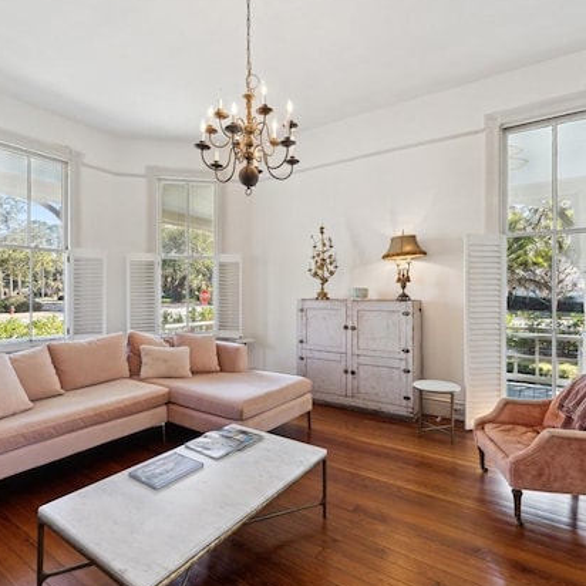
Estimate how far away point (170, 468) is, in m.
2.035
